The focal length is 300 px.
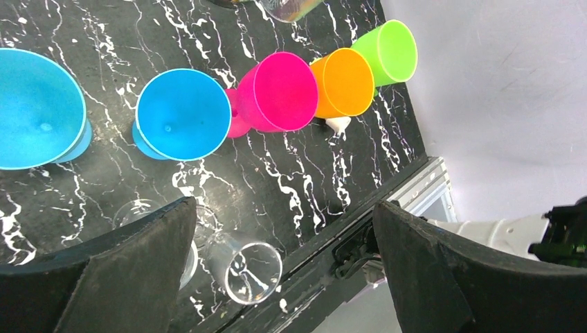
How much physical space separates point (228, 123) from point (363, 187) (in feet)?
1.292

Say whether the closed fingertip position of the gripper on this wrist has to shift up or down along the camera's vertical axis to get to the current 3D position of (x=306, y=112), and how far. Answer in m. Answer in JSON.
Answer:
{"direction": "up", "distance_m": 0.084}

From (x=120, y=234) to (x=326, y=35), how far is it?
548 millimetres

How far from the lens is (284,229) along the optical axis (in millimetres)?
517

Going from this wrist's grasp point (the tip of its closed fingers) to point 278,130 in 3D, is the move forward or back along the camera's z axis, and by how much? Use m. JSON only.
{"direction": "forward", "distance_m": 0.171}

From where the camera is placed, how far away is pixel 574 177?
0.535m

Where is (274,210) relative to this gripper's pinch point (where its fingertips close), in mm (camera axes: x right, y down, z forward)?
(-21, 51, 356)

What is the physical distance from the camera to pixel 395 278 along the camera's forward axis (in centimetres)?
11.9

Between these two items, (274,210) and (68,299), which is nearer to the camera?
(68,299)

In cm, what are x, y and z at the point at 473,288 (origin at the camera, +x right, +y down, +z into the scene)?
(4.4, 2.8, 7.0)

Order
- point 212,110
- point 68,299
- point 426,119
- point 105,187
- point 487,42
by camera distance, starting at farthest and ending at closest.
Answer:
point 426,119
point 487,42
point 105,187
point 212,110
point 68,299

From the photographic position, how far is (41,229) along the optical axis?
1.133 ft

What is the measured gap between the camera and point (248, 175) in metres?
0.480

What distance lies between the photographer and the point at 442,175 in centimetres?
75.0

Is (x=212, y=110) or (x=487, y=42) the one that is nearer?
(x=212, y=110)

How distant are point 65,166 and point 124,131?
0.078 m

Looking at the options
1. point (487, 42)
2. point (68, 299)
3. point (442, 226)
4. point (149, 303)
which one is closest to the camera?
point (68, 299)

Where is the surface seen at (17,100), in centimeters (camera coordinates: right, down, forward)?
(-23.6, -6.0, 25.8)

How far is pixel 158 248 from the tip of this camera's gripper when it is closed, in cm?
6.2

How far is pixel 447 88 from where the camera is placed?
2.069 feet

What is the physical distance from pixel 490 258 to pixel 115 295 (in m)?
0.099

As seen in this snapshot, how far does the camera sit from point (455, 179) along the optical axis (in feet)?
2.424

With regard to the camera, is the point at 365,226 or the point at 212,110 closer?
the point at 212,110

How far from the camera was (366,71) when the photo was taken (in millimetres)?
386

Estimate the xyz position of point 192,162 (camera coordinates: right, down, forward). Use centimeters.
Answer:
(-13.8, -1.0, 43.3)

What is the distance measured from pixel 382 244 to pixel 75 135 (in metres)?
0.250

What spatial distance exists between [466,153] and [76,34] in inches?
29.41
